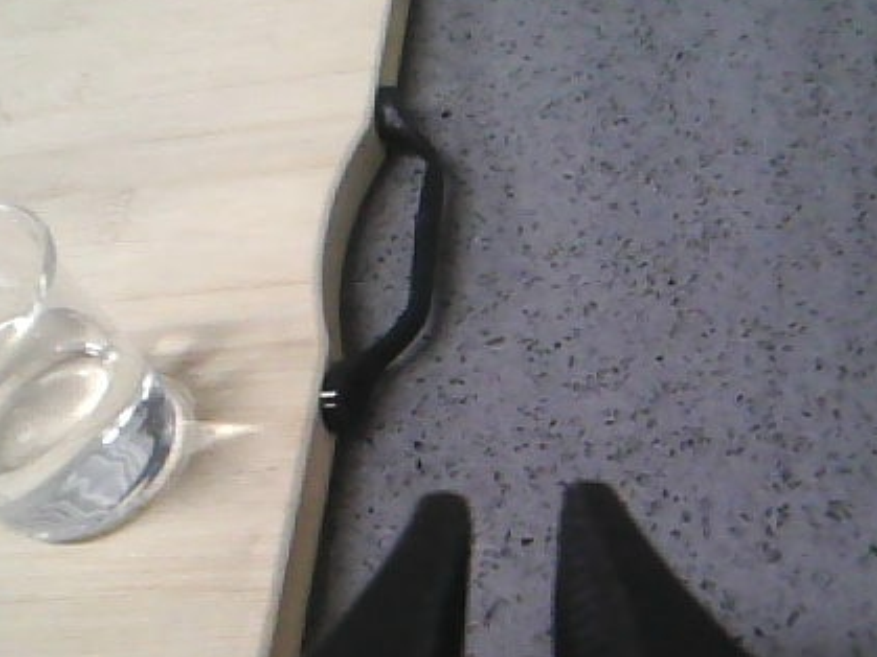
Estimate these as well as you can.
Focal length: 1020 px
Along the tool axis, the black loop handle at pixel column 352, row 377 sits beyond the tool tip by 12 cm.
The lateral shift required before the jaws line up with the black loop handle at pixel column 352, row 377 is 4 cm to the left.
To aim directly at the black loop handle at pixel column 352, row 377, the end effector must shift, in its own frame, down.
